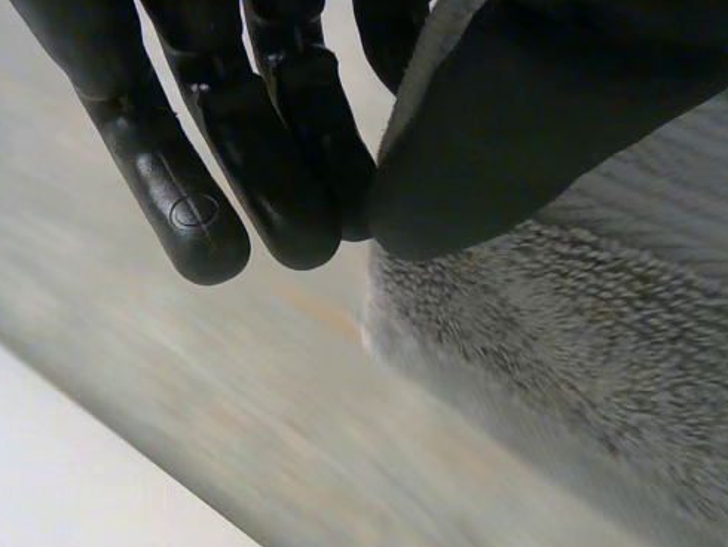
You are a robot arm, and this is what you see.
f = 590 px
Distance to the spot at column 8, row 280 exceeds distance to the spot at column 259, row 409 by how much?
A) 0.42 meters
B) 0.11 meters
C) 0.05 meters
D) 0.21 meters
B)
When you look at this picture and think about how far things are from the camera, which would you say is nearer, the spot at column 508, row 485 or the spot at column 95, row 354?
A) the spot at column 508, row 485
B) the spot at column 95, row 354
A)
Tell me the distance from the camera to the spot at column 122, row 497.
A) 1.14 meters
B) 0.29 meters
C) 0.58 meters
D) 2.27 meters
C)
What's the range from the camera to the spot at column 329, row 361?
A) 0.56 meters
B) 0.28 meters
A)
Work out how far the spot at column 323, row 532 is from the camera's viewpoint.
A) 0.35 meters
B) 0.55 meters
B)
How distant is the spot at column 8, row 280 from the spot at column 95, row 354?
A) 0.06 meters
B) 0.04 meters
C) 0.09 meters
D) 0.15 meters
D)
